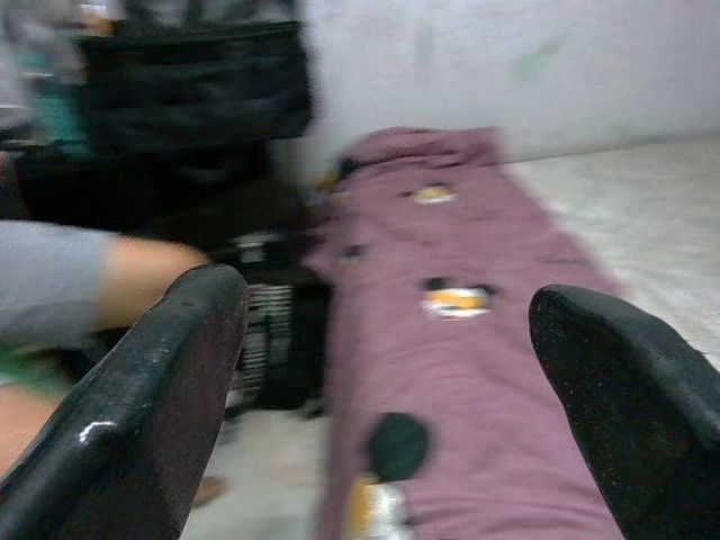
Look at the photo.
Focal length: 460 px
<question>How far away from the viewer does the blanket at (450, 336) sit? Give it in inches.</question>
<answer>Approximately 27.3 in.</answer>
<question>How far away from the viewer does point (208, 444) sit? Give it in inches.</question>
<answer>Approximately 3.3 in.</answer>
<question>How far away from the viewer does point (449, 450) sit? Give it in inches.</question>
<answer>Approximately 20.3 in.</answer>
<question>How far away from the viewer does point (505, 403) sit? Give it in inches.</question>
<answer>Approximately 22.1 in.</answer>
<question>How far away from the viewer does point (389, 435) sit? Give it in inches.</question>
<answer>Approximately 22.0 in.</answer>
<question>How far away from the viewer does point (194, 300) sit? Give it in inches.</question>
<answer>Approximately 3.1 in.</answer>
